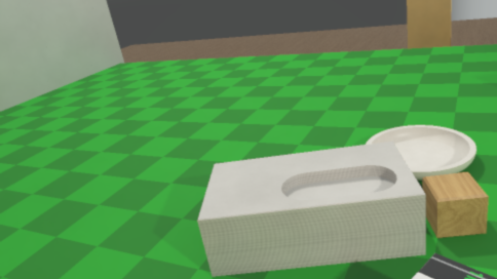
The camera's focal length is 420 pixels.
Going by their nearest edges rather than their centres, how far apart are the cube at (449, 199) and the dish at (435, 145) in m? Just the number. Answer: 0.028
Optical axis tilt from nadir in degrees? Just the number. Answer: 67
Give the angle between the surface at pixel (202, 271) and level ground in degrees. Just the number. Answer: 0
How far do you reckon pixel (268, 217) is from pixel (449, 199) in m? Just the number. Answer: 0.101
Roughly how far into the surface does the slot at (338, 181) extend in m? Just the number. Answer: 0.008
